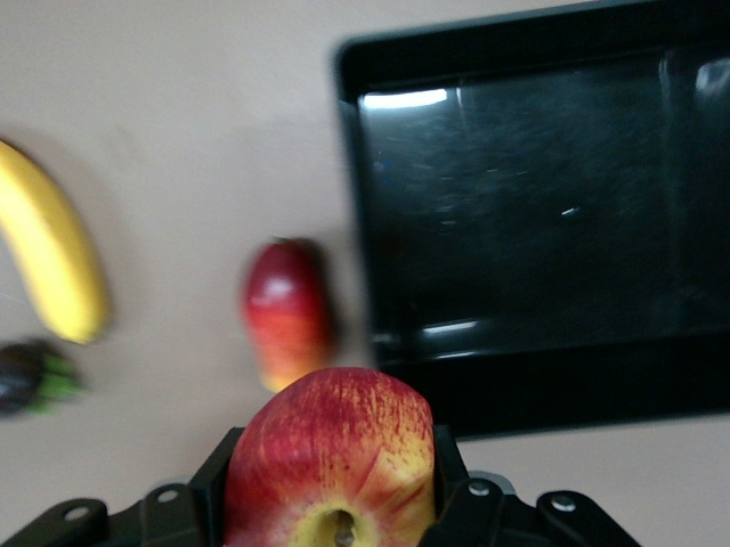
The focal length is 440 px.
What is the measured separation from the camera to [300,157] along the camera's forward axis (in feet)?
1.071

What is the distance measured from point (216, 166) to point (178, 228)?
0.058 metres

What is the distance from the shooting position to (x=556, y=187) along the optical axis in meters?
0.326

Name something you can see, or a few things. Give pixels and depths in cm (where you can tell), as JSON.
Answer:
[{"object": "black box", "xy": [361, 204]}, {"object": "elongated red-yellow fruit", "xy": [288, 310], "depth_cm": 29.9}, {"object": "yellow banana", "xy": [51, 256], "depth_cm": 32.1}, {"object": "green cap", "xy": [55, 382], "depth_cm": 35.7}, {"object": "apple", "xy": [331, 456], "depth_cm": 13.3}]

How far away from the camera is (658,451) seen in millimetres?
384

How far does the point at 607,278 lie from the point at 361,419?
0.280 m

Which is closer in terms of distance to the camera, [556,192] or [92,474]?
[556,192]

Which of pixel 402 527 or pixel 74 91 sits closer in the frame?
pixel 402 527

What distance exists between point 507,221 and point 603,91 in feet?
0.361

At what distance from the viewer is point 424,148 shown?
1.054 ft

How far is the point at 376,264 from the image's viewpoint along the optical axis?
0.345 meters

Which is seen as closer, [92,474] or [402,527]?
[402,527]

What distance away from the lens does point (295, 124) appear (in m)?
0.321

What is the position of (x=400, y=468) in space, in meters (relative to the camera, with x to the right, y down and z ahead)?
(0.010, 0.057, 0.133)

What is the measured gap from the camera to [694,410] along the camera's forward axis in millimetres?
280

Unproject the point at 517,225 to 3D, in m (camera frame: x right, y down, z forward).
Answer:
(0.112, -0.040, 0.334)

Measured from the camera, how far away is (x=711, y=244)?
0.334 metres

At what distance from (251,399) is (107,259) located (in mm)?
164
